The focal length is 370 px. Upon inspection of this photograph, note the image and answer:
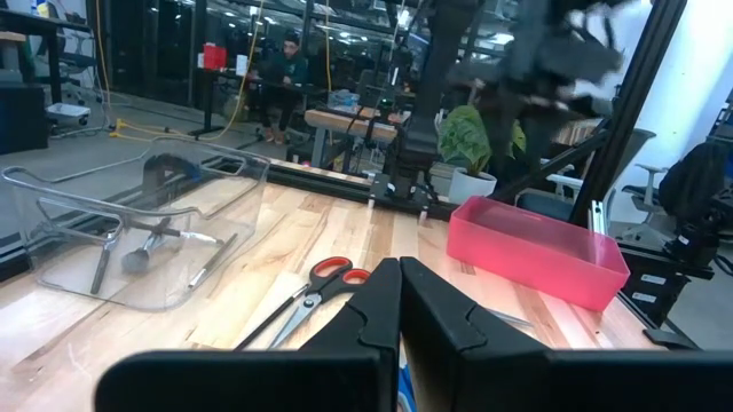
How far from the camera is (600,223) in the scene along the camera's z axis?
71.3 cm

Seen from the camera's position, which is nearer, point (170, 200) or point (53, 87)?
point (170, 200)

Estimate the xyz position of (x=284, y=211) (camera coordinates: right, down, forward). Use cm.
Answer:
(-15.2, 0.1, 67.0)

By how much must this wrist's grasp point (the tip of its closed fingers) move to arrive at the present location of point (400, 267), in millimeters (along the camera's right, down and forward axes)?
(-2, -4, -12)

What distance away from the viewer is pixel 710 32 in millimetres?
3049

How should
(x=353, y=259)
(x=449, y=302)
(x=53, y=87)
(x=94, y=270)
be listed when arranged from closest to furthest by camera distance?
(x=449, y=302) < (x=94, y=270) < (x=353, y=259) < (x=53, y=87)

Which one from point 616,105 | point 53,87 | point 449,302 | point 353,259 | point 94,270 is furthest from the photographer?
point 53,87

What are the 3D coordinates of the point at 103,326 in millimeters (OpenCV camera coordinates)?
(-236, 104, 327)

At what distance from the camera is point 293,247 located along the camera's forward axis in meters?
0.544

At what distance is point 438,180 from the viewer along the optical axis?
84.7 cm

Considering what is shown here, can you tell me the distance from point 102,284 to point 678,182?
424.0 centimetres

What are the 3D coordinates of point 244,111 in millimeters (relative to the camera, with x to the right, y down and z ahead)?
(-1393, -1108, 4153)

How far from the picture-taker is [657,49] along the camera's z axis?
0.642 metres

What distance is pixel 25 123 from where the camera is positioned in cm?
304.3

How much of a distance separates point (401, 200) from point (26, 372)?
0.618 m

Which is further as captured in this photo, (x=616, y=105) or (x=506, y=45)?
(x=616, y=105)

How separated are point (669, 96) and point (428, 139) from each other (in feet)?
12.241

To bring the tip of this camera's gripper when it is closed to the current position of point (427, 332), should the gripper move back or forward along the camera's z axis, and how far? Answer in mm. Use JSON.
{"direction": "back", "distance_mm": 36}

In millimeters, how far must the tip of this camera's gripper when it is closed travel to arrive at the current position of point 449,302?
35

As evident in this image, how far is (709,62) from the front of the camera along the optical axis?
311.3 cm

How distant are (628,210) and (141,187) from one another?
13.377 feet

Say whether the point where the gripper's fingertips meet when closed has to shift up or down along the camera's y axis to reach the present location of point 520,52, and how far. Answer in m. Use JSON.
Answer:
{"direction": "up", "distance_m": 0.181}

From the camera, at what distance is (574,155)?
71.0cm

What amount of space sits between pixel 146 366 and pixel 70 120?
4588mm

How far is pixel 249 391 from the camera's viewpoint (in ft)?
0.118

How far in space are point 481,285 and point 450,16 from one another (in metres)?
0.442

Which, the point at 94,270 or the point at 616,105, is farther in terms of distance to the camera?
the point at 616,105
